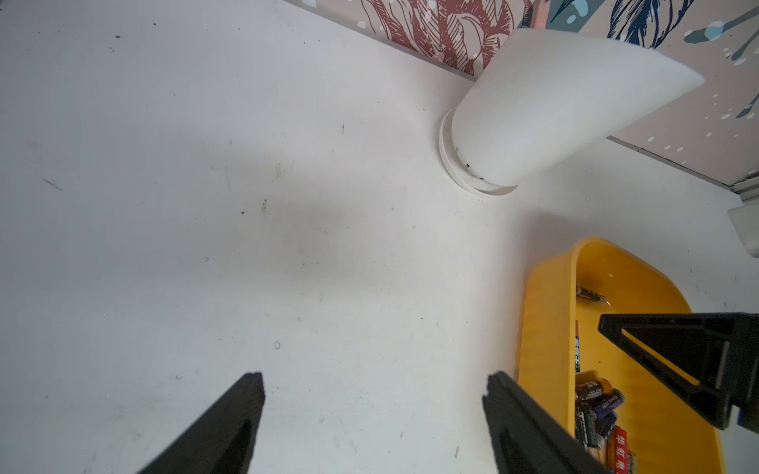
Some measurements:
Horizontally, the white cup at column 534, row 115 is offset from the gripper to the right.
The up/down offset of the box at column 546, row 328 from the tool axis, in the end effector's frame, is 9.3 centimeters down.
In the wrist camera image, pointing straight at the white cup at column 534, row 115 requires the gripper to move up.
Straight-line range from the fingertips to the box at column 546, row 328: 21.3 centimeters.
